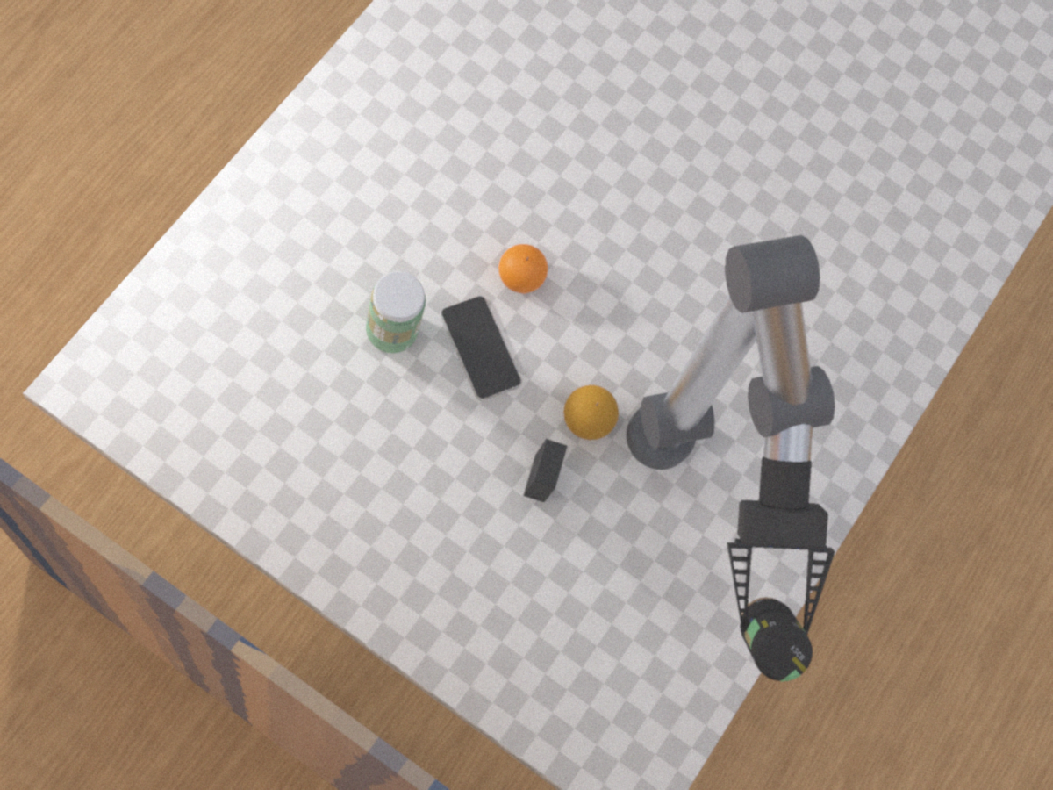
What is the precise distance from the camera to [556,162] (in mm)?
2267

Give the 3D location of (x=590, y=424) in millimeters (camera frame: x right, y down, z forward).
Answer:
(92, 42, 2083)

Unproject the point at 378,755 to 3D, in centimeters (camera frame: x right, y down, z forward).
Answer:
(-16.4, 40.0, 163.0)

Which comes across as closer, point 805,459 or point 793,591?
point 805,459

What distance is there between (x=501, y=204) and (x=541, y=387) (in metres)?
0.294

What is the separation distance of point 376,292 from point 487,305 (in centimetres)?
22.3

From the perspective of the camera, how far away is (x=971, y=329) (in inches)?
90.51

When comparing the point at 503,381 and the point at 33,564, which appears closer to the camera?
the point at 503,381

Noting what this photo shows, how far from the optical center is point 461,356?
2142mm

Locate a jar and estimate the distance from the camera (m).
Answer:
(777,640), 1.765 m

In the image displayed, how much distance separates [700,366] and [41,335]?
1.466 m

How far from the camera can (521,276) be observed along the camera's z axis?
7.014 ft

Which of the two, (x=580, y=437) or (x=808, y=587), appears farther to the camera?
(x=580, y=437)

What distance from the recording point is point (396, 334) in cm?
205.2

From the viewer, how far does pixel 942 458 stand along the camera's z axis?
9.827ft

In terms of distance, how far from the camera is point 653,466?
6.997 ft

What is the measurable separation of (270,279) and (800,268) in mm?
857

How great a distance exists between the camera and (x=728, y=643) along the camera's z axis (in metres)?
2.090
